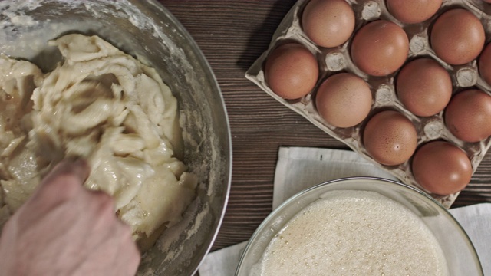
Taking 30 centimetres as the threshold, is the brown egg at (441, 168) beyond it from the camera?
Yep.
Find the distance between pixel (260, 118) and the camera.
Roughly 56.8 centimetres.
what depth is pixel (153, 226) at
Roughly 53.6 centimetres.
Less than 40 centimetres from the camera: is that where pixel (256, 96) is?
Nope.
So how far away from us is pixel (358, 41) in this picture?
Roughly 53.6 centimetres.
